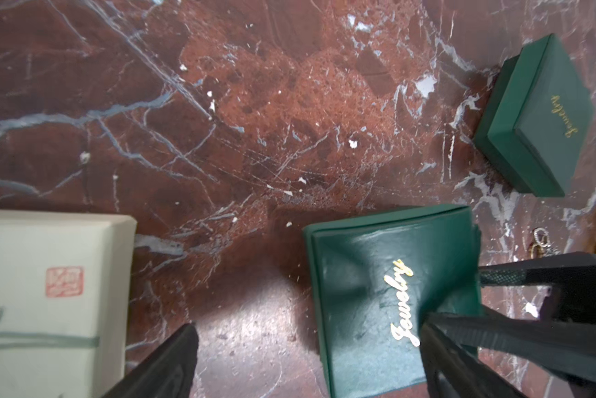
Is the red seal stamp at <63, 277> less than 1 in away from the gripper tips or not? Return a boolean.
False
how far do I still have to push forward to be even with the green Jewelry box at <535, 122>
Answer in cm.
11.1 cm.
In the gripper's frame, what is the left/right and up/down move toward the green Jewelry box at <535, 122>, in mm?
162 mm to the right; 63 mm up.
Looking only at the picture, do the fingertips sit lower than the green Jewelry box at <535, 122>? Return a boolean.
True.
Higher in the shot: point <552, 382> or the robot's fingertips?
The robot's fingertips.
